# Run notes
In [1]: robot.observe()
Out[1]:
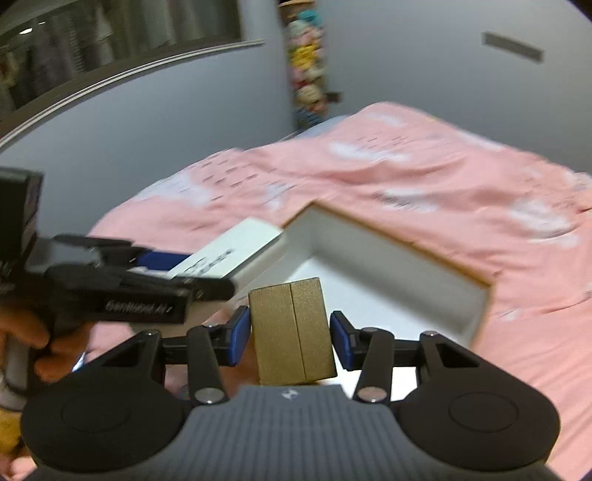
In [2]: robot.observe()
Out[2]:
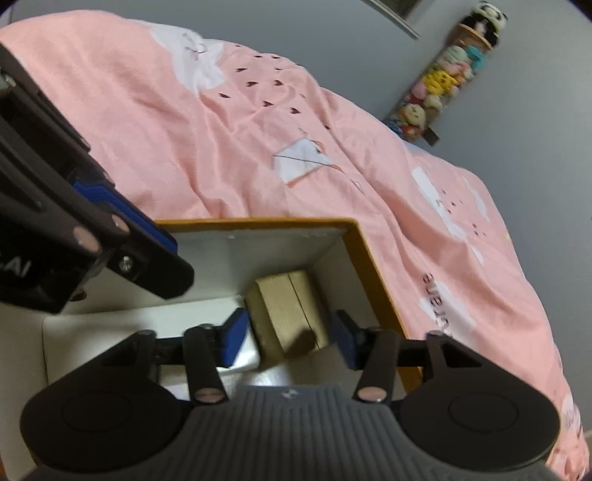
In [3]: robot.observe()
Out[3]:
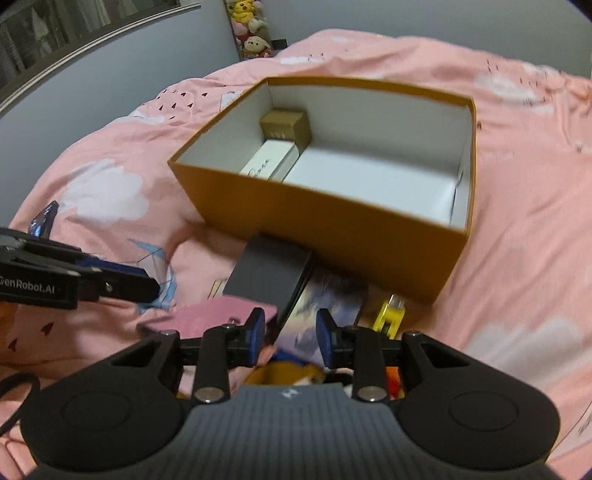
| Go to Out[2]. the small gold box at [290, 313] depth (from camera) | 7.2 inches. |
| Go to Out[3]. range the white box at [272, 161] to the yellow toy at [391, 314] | 10.2 inches. |
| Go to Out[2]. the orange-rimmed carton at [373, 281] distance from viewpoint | 6.2 inches. |
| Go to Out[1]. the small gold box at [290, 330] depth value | 5.4 inches. |
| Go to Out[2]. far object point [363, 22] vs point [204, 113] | Point [363, 22]. |
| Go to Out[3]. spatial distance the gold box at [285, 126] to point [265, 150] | 1.8 inches. |
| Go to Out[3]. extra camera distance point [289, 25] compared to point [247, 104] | 48.5 inches. |
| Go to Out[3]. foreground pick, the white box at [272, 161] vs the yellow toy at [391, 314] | The yellow toy. |
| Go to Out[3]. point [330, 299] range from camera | 9.9 inches. |
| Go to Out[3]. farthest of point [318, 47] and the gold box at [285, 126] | Point [318, 47]. |
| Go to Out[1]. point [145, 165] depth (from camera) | 51.0 inches. |
